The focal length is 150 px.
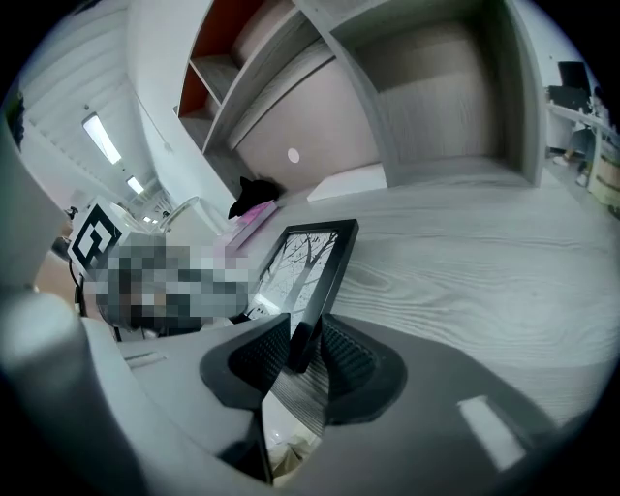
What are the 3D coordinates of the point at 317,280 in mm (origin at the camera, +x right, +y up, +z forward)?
(8, -33, 131)

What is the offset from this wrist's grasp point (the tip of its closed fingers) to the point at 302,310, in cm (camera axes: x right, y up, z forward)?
(0.2, -0.5, 1.4)

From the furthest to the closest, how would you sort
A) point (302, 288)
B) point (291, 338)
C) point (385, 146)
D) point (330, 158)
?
point (330, 158)
point (385, 146)
point (302, 288)
point (291, 338)

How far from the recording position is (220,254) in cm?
34.4

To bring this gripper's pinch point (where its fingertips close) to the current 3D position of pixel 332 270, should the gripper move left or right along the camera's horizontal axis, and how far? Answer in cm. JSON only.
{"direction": "right", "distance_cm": 2.9}

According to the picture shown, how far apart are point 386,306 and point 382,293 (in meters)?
0.013

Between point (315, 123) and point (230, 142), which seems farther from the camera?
point (230, 142)

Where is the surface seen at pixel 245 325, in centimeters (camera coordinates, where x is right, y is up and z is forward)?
(-4.0, -5.2, 8.2)

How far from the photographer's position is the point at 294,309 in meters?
0.123

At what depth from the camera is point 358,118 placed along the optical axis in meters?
0.261

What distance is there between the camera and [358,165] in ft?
1.148

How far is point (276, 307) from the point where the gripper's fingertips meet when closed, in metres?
0.036

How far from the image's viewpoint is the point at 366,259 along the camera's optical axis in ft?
0.504

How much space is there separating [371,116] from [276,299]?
0.270 metres

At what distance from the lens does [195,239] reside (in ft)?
3.858

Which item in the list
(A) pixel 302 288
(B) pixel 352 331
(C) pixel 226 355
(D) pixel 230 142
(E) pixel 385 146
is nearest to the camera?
(C) pixel 226 355

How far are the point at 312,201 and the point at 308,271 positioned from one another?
0.249m

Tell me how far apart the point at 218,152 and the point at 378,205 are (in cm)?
67.5

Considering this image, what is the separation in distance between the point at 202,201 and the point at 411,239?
1864 millimetres

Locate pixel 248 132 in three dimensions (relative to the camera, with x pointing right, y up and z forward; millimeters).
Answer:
(-223, 413, 440)

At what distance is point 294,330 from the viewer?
112 millimetres

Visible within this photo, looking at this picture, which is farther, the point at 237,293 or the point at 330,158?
the point at 330,158

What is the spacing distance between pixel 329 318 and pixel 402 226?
5.47 inches

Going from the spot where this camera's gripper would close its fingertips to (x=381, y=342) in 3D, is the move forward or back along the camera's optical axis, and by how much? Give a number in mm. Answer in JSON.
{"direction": "back", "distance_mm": 46}

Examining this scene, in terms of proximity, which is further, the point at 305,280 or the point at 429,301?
the point at 305,280

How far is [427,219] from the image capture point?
145 mm

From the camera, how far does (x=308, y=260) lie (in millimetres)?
149
